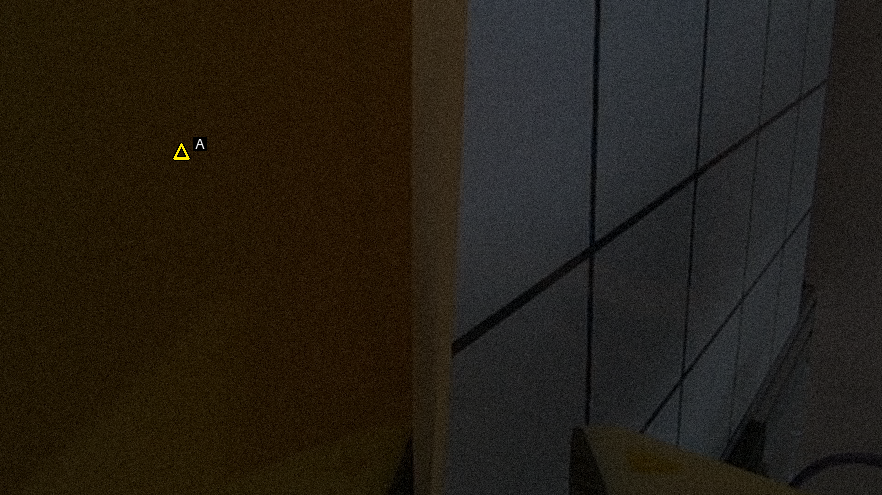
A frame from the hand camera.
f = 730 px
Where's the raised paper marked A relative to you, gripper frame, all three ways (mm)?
Move the gripper 47 millimeters left, 30 millimeters up and 29 millimeters forward.
